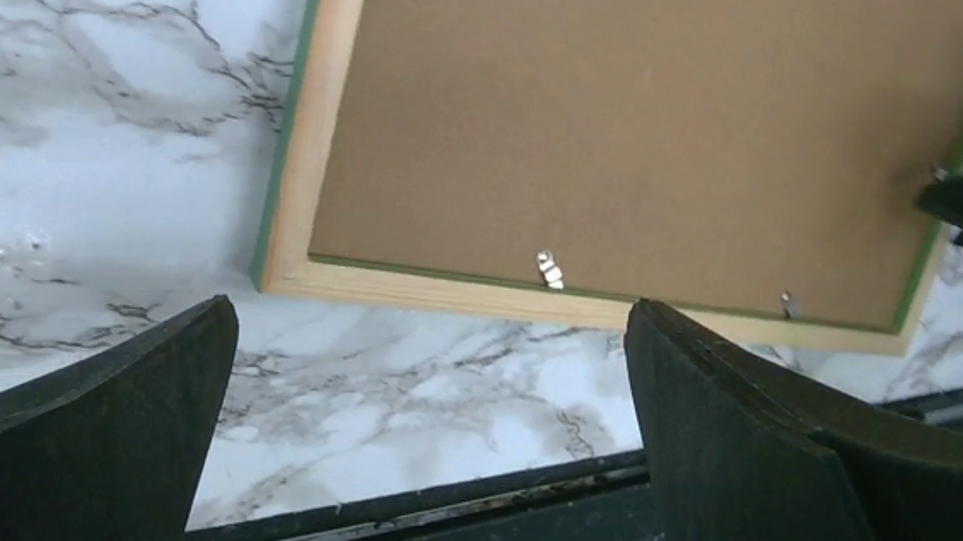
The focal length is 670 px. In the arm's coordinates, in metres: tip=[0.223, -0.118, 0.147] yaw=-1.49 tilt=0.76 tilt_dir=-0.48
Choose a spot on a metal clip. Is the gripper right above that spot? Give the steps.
Metal clip: at (550, 272)
Spot straight below the gripper: (303, 214)
Error right in the image ~ 0.116 m
Error up in the image ~ -0.041 m
Image right, in the arm's axes = (cos(yaw), sin(yaw)) = (cos(-1.49), sin(-1.49)) = (0.081, -0.997)
Image up, in the arm's axes = (-sin(yaw), cos(yaw)) = (0.997, 0.081)
Move = error right * image right + error up * image up = 0.116 * (0.081, -0.997) + (-0.041) * (0.997, 0.081) = (-0.031, -0.119) m
Target = tip + move = (0.223, -0.118) + (-0.031, -0.119) = (0.192, -0.237) m
Length of the move = sqrt((-0.031)**2 + (-0.119)**2) = 0.123 m
Lined up (within 0.02 m)? 0.123 >= 0.02, so no
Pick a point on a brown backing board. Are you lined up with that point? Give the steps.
Brown backing board: at (671, 53)
Spot straight below the gripper: (303, 214)
Error right in the image ~ 0.176 m
Error up in the image ~ 0.059 m
Image right, in the arm's axes = (cos(yaw), sin(yaw)) = (cos(-1.49), sin(-1.49)) = (0.081, -0.997)
Image up, in the arm's axes = (-sin(yaw), cos(yaw)) = (0.997, 0.081)
Move = error right * image right + error up * image up = 0.176 * (0.081, -0.997) + 0.059 * (0.997, 0.081) = (0.073, -0.171) m
Target = tip + move = (0.223, -0.118) + (0.073, -0.171) = (0.296, -0.289) m
Length of the move = sqrt(0.073**2 + (-0.171)**2) = 0.186 m
Lined up (within 0.02 m)? 0.186 >= 0.02, so no
